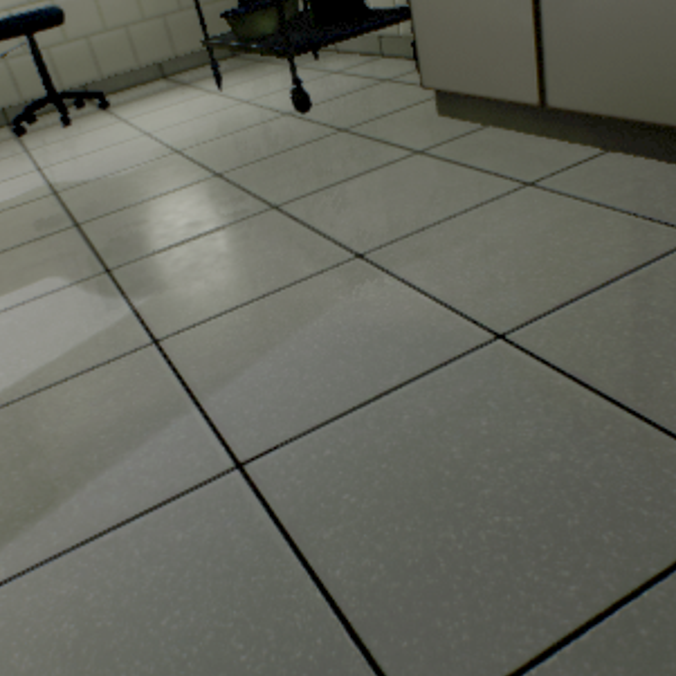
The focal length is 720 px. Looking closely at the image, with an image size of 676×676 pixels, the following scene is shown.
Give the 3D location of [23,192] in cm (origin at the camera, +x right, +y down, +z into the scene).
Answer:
(-126, -59, 282)

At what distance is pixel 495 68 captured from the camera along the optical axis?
2092 millimetres

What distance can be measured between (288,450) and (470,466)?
0.92 ft

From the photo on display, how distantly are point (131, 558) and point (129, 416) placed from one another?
0.35 m

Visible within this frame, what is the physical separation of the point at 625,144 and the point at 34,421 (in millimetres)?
1540

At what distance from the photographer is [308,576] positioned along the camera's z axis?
2.93 feet

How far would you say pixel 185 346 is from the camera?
1456 millimetres

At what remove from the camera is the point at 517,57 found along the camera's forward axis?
1.99 meters

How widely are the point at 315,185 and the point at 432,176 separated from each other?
361 millimetres

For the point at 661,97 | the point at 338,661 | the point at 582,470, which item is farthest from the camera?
the point at 661,97

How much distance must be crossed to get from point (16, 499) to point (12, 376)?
440 millimetres

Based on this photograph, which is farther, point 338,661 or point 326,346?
point 326,346

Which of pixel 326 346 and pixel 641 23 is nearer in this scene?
pixel 326 346

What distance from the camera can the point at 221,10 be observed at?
4.63 metres

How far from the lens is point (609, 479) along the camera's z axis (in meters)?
0.93

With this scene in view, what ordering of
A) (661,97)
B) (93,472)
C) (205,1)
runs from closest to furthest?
1. (93,472)
2. (661,97)
3. (205,1)

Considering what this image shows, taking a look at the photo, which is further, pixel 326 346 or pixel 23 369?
pixel 23 369

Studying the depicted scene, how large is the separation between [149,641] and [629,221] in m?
1.24

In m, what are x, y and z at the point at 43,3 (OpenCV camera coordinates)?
(-1.74, -1.98, 4.15)

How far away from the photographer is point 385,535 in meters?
0.92

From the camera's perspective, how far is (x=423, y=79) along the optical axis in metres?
2.44

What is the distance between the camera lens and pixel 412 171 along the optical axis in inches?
81.8

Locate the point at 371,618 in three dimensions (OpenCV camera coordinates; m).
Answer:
(0.04, 0.32, 0.82)
